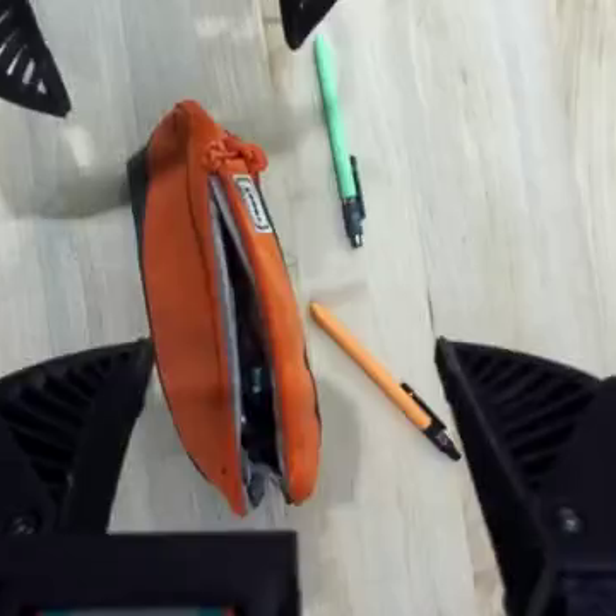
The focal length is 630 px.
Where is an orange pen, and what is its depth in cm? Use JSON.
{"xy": [402, 394], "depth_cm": 41.8}
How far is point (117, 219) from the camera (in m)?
0.388
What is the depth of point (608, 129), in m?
0.485
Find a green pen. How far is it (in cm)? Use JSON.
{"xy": [344, 161], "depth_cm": 42.0}
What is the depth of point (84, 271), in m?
0.382
